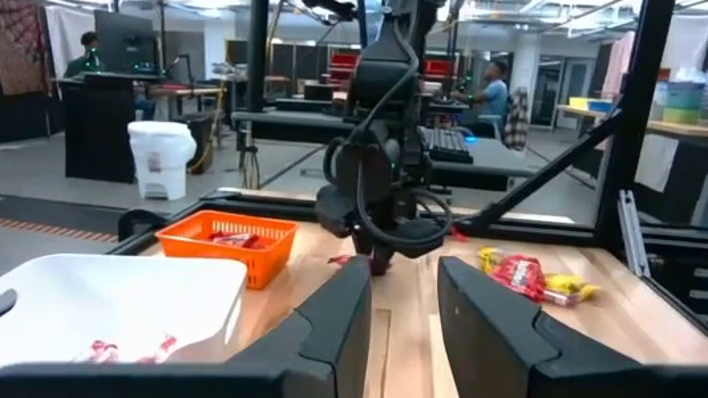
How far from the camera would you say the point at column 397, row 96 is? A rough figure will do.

0.5 meters

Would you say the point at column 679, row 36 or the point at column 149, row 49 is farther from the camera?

The point at column 149, row 49

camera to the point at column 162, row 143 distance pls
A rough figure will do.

3.6 meters

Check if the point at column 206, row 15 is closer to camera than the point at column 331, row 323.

No

